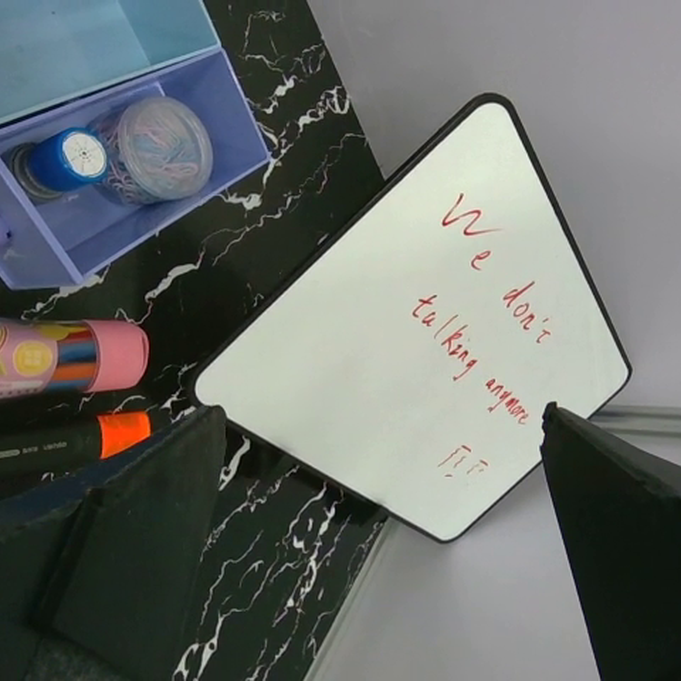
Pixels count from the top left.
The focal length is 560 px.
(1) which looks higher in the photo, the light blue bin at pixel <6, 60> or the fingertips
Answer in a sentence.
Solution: The light blue bin at pixel <6, 60> is higher in the photo.
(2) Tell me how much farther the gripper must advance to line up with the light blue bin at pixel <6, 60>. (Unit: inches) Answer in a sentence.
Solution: Along the tool axis, the light blue bin at pixel <6, 60> sits beyond the tool tip by 10 in.
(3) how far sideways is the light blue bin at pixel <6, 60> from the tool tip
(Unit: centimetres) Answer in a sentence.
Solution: Seen from the wrist camera, the light blue bin at pixel <6, 60> is offset from the fingertips by 21 cm to the left.
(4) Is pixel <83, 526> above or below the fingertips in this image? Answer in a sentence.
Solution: Pixel <83, 526> appears below the fingertips in the image.
